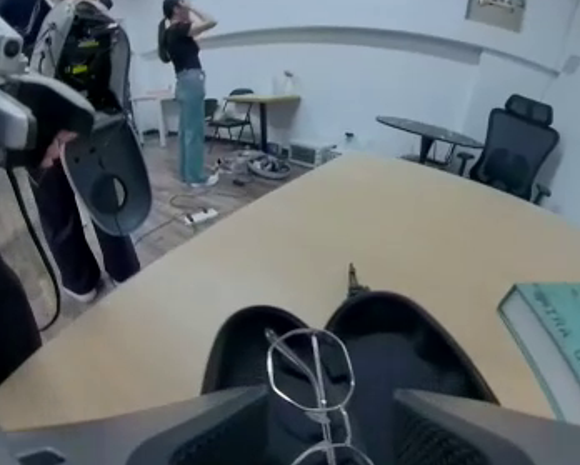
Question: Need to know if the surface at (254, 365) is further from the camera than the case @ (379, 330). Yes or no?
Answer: No

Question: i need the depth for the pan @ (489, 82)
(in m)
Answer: I don't see a pan.

